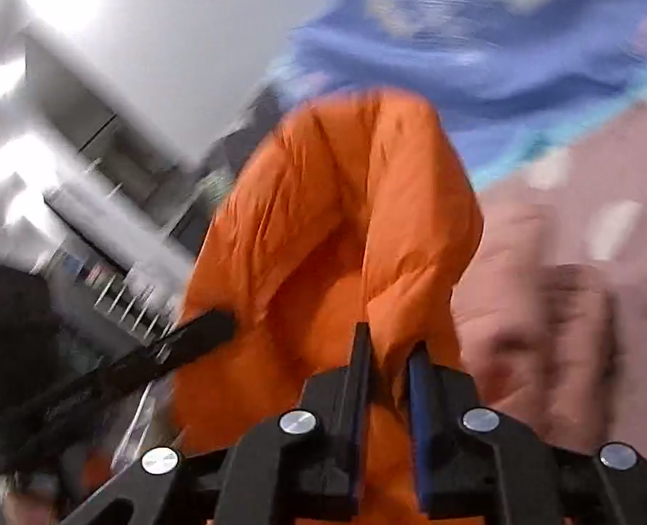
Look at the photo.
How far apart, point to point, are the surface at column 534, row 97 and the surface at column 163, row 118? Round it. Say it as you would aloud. One hundred fifty-six centimetres.
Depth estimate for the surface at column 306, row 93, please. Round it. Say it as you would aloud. One hundred nine centimetres.
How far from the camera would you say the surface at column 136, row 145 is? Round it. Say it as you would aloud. Three hundred twenty-eight centimetres.
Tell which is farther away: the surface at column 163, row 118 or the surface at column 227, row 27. The surface at column 163, row 118.
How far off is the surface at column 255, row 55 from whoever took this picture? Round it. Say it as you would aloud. One hundred twenty-six centimetres.
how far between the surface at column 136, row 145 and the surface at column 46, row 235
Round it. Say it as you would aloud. One hundred fifty-five centimetres.
